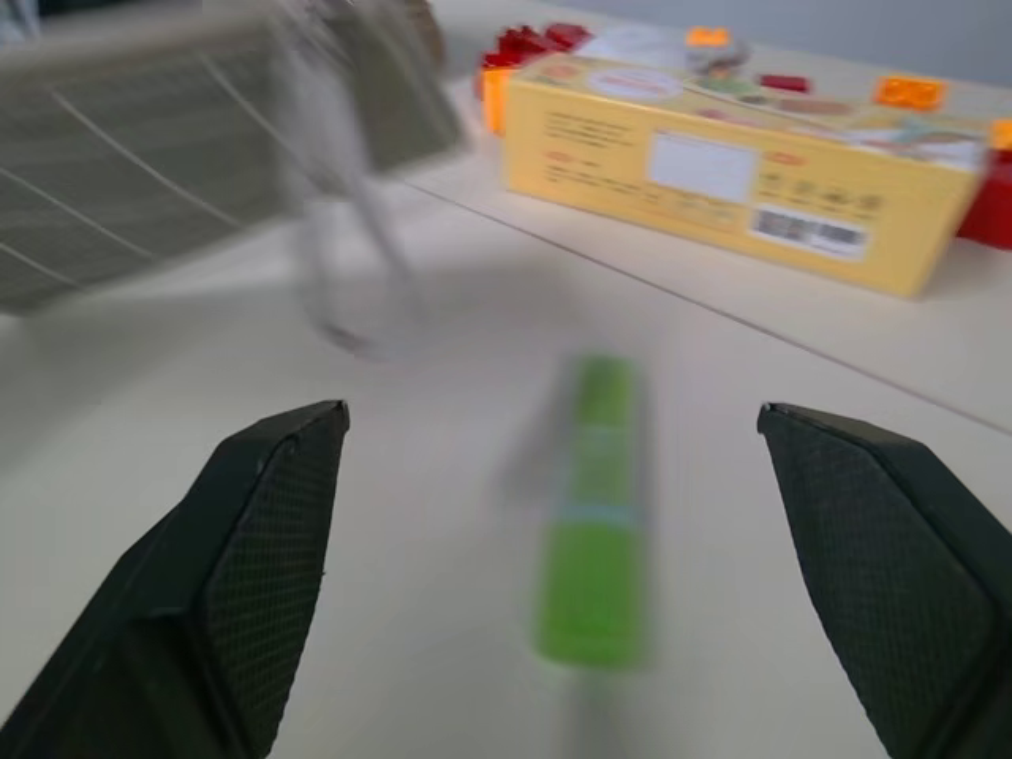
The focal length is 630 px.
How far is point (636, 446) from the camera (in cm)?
20.9
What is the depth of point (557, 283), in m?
0.286
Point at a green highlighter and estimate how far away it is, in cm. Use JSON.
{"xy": [592, 596], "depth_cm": 15.8}
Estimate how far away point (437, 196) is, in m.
0.352
